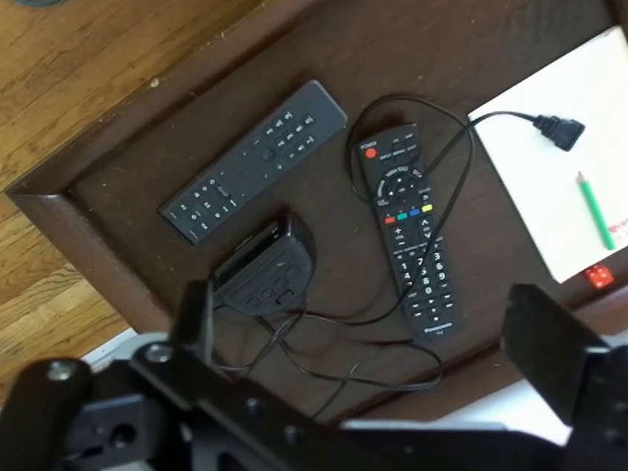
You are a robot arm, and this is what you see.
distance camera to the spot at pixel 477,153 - 48.1 cm
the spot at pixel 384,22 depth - 42.8 cm
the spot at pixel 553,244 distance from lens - 52.1 cm
